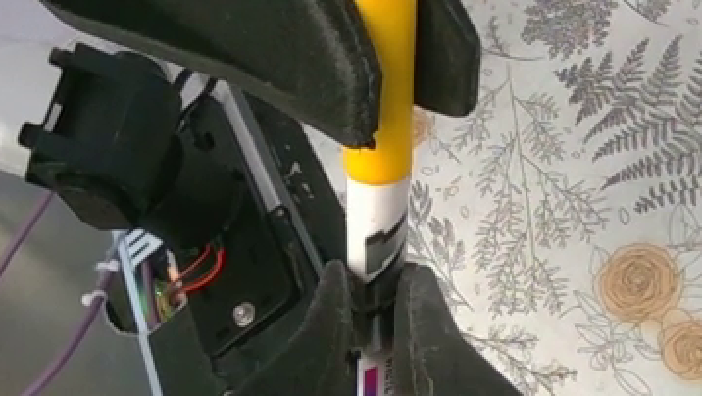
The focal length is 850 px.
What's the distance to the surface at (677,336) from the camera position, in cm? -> Approx. 38 centimeters
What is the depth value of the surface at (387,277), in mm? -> Approx. 133 millimeters
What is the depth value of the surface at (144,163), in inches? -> Approx. 19 inches
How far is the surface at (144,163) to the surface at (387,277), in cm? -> Approx. 36 centimeters
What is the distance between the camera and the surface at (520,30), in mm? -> Approx. 503 millimeters
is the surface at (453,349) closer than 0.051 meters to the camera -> No
